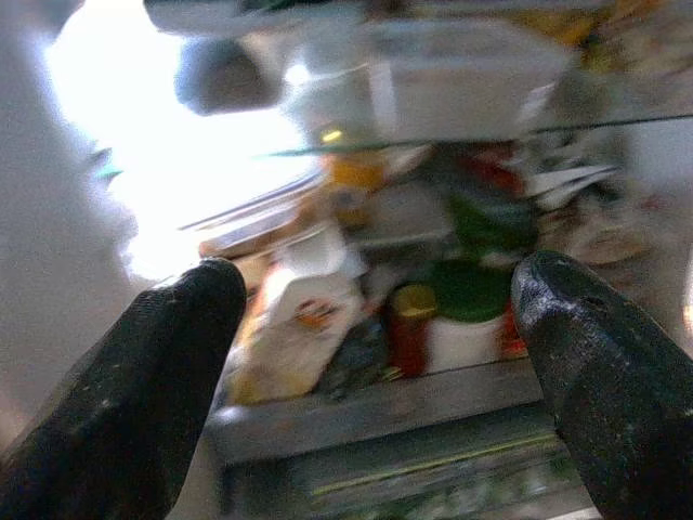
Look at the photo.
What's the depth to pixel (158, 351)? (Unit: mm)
about 64 mm
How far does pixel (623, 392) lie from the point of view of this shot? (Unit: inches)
about 2.5 in
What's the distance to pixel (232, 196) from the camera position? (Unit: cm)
about 33.6 cm
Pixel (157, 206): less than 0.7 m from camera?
yes
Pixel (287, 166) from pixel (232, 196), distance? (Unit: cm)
about 4.9 cm
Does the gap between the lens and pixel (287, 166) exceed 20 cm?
yes
